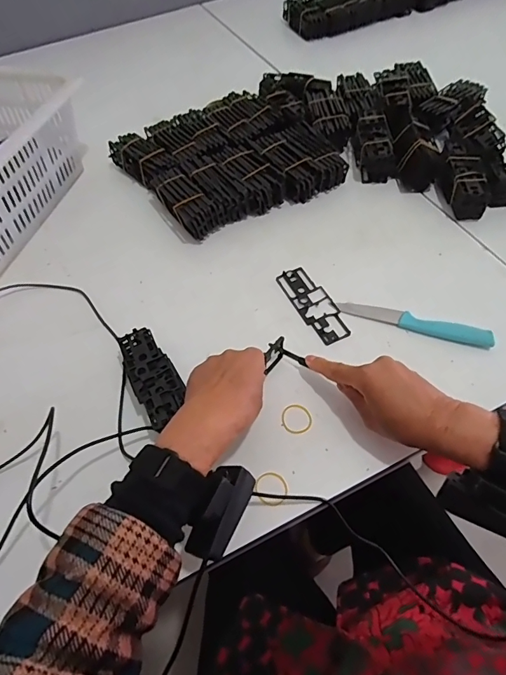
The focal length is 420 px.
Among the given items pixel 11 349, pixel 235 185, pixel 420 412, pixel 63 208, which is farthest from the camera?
pixel 63 208

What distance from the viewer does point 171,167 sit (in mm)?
647

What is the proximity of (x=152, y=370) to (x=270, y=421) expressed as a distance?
13.7 centimetres

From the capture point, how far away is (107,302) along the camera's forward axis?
55.6 centimetres

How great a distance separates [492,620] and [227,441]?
36.6 cm

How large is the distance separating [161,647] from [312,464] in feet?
2.472

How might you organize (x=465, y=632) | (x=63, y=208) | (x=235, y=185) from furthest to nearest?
(x=63, y=208) > (x=235, y=185) > (x=465, y=632)

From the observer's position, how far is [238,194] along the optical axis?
59.4cm

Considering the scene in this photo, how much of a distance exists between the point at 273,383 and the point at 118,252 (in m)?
0.313

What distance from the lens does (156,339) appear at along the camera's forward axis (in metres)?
0.504

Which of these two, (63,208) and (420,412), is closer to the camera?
(420,412)

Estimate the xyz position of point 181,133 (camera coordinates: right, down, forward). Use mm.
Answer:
(-118, -336, 700)

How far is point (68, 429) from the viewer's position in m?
0.459

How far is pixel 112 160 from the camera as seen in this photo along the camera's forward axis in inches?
28.70

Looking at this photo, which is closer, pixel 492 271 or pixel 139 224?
pixel 492 271

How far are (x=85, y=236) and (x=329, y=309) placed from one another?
38.6 cm

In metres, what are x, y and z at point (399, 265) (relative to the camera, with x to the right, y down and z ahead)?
(0.195, -0.095, 0.565)

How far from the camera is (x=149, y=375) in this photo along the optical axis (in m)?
0.450

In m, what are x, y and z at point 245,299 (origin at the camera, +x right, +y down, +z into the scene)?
(-0.009, -0.050, 0.551)

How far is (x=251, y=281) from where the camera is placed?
563 millimetres

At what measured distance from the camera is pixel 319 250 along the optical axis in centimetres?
59.0

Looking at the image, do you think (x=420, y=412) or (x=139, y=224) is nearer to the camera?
(x=420, y=412)

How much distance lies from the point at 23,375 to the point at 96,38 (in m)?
0.845
